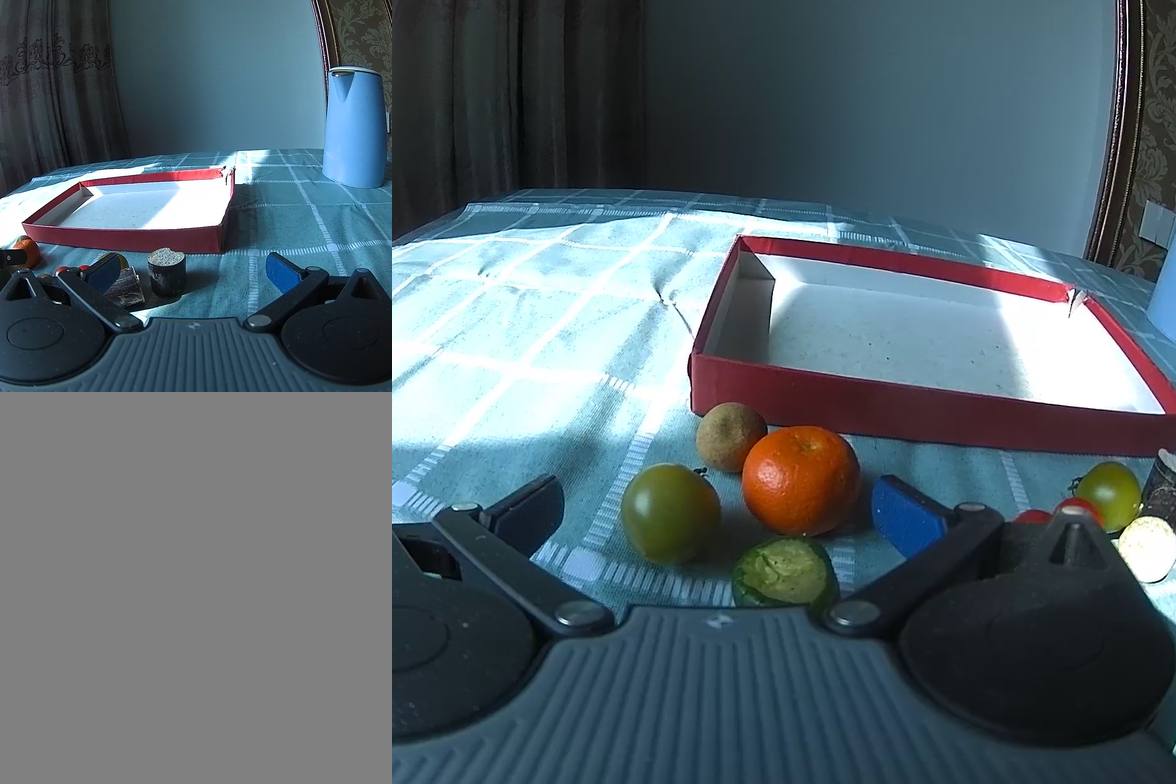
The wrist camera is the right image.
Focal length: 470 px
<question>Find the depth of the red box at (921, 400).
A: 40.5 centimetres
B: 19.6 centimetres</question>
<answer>B</answer>
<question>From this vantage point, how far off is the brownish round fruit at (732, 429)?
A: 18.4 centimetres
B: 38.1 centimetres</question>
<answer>A</answer>
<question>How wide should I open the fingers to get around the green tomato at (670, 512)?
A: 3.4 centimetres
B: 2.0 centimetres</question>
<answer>A</answer>
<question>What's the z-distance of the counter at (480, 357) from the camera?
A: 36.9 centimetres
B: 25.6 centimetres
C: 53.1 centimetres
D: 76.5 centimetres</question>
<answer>B</answer>
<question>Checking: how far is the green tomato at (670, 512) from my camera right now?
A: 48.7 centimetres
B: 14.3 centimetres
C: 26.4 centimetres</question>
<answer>B</answer>
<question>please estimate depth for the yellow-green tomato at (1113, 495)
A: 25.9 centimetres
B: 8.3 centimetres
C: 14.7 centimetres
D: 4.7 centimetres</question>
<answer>C</answer>
